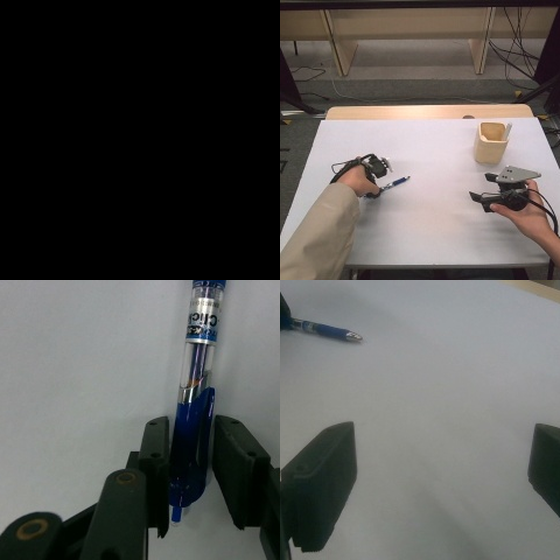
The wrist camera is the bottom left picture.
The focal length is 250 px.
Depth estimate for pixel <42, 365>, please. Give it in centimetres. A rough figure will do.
12 cm
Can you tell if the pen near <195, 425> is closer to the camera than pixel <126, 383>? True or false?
True
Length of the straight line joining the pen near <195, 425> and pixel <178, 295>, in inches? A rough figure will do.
2 in
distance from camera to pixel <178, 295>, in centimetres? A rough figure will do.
10 cm
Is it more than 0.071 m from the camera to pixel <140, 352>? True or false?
True
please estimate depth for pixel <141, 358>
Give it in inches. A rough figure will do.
4 in
